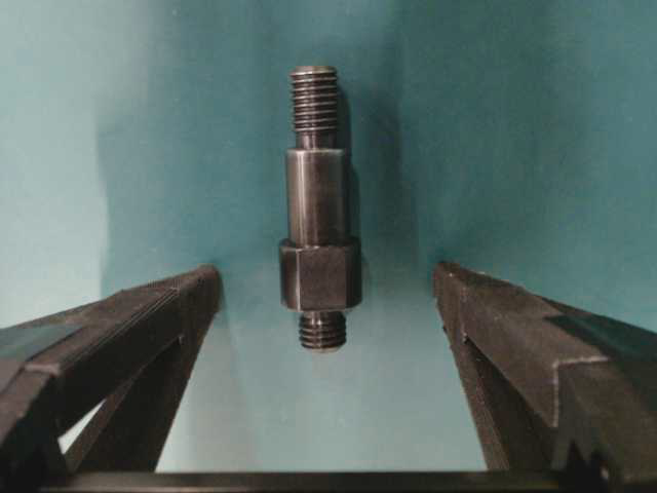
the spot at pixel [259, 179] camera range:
6 inches
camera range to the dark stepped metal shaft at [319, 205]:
6 inches
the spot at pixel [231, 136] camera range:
6 inches
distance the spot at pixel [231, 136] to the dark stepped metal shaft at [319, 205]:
1 inch
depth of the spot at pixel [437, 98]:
6 inches
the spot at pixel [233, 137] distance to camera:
6 inches
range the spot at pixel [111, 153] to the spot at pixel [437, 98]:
3 inches
